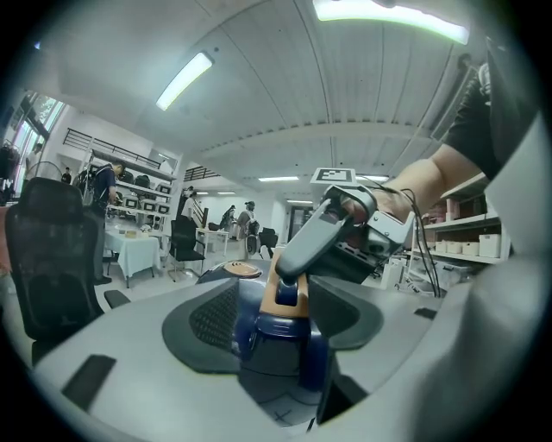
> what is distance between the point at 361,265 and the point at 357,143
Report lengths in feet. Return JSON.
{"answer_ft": 9.6}
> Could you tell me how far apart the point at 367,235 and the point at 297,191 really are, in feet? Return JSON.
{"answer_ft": 17.6}
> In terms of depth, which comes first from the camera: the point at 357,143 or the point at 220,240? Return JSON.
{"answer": "point at 357,143"}
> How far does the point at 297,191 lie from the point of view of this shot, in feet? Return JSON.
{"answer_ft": 17.4}
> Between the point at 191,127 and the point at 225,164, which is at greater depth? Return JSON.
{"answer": "point at 225,164"}
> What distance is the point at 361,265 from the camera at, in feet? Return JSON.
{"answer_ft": 0.5}
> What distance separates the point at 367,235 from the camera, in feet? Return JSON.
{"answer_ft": 0.5}
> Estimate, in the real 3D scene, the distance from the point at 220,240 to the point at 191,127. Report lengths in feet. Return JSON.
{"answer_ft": 11.2}
